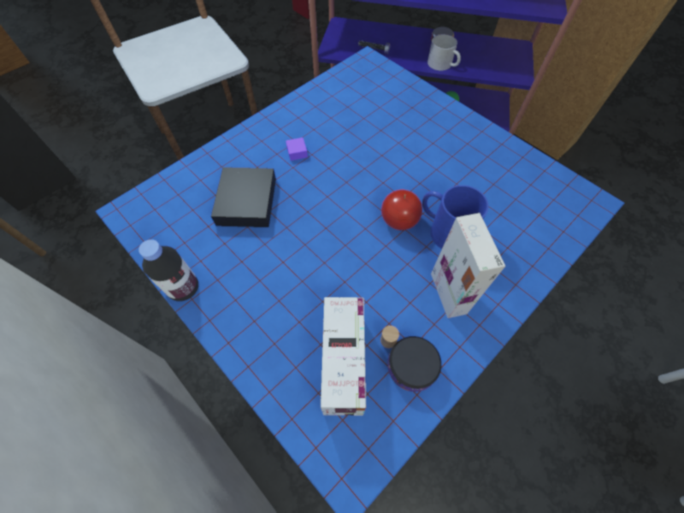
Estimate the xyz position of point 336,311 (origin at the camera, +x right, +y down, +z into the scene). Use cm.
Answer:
(-0.9, 8.7, 60.4)

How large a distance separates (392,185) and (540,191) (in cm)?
31.9

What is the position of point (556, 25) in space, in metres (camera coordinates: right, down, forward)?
(0.851, -0.919, 1.524)

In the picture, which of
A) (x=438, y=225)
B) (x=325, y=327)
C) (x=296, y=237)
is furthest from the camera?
(x=296, y=237)

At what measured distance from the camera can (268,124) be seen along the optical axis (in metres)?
0.930

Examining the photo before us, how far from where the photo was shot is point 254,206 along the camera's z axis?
0.767 m

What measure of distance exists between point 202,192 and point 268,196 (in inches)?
6.37

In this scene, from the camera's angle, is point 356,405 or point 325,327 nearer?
point 356,405

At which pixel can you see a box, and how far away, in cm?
[466,265], 56.7 cm

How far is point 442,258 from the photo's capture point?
0.657m

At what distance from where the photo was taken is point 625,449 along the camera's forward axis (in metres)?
1.271

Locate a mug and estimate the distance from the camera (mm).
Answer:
(456, 206), 757 mm

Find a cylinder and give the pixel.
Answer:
(389, 336)

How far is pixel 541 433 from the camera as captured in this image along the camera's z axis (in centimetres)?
129.5

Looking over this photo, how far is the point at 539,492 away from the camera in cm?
121.3

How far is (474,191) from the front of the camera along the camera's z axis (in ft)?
2.311

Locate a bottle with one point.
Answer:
(168,270)

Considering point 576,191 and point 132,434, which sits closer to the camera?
point 132,434

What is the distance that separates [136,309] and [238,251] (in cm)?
99.4

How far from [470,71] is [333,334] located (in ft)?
4.230

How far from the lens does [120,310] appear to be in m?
1.509
